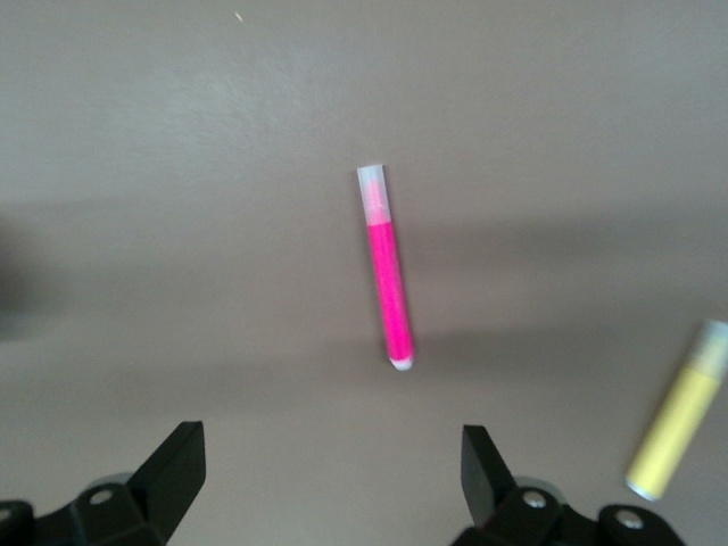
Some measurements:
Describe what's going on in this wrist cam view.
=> A pink marker with a translucent cap lies near the middle of a plain grey surface, and a yellow one sits at the right edge, partly cut off. Two black gripper fingers come in from the bottom of the frame. There are soft shadows across the surface.
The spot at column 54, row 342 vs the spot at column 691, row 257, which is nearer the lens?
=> the spot at column 691, row 257
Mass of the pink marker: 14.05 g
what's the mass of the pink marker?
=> The pink marker's mass is 14.05 g.
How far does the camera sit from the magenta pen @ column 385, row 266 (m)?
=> 0.272m
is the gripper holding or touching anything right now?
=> No, the black fingers are open with nothing between them.
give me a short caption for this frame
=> Two markers on a grey surface
